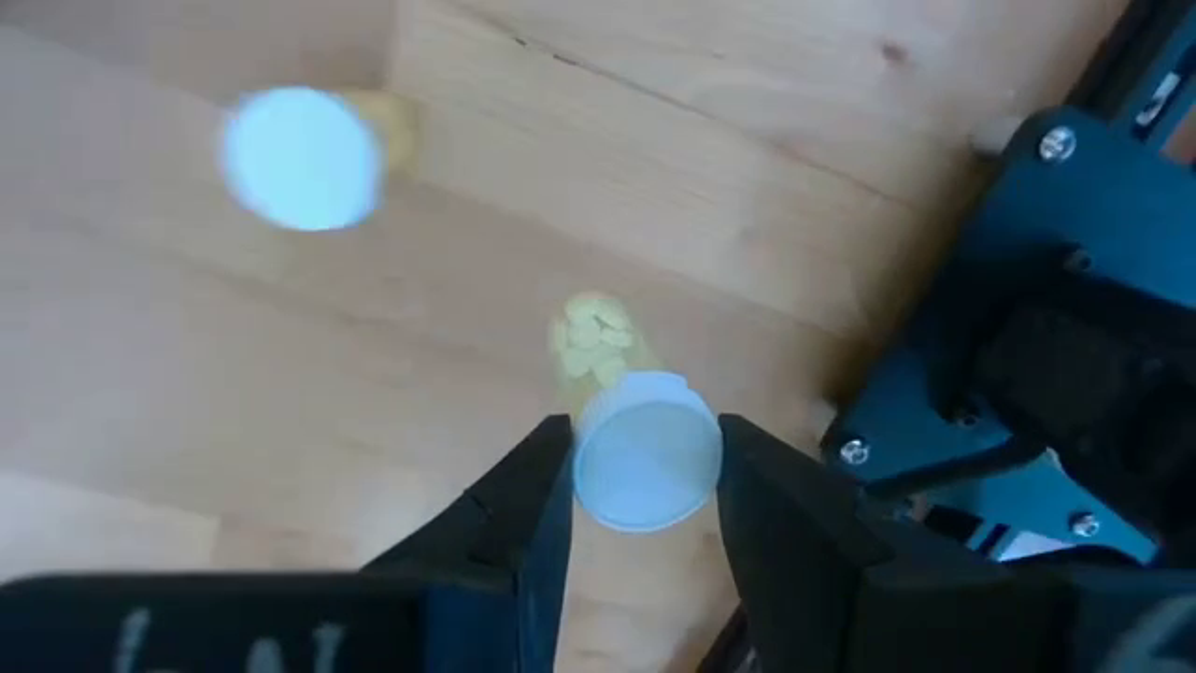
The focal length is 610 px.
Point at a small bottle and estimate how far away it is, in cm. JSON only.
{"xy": [645, 423], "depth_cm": 9.6}
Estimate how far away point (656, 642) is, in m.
0.268
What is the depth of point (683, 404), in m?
0.096
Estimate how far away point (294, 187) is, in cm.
11.7
